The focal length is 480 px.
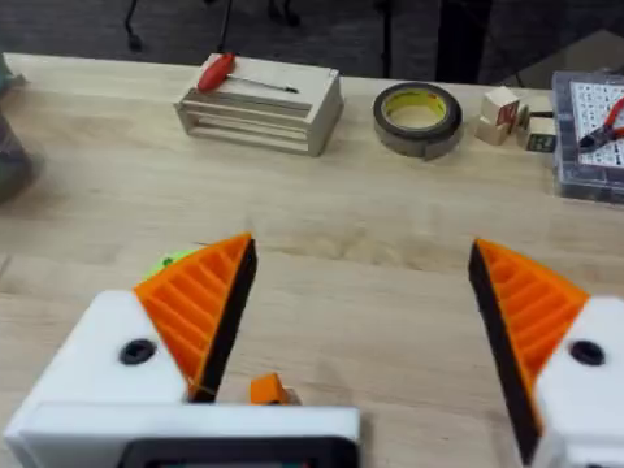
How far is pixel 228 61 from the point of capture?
2.038 ft

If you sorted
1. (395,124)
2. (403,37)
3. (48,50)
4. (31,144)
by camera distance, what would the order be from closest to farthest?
(395,124), (31,144), (403,37), (48,50)

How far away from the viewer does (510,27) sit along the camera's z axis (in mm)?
2196

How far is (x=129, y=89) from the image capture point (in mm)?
719

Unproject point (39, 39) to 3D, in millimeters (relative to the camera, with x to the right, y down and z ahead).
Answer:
(-1424, -1024, 2605)

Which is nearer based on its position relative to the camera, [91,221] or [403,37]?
[91,221]

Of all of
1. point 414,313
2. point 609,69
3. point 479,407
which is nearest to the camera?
point 479,407

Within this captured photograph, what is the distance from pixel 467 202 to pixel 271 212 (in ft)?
0.731

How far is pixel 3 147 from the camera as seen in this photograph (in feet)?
1.894

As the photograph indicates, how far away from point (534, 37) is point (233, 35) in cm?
146.6

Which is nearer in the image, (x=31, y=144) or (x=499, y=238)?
(x=499, y=238)

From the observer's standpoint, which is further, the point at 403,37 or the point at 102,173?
the point at 403,37

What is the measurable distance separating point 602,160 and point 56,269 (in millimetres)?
600

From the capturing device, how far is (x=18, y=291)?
52.2 centimetres

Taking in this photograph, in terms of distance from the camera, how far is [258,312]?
473 millimetres

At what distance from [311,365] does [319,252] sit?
0.123m

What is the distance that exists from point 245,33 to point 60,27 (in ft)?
3.414

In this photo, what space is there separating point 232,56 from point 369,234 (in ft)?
1.006

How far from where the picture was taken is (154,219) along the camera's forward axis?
56.2 centimetres

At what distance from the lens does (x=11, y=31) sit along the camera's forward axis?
2.682 m

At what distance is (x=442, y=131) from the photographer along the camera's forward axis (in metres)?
0.557

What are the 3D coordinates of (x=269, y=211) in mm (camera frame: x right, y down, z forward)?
(-47, -26, 549)

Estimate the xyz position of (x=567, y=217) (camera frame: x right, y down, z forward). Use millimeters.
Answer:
(277, -18, 496)
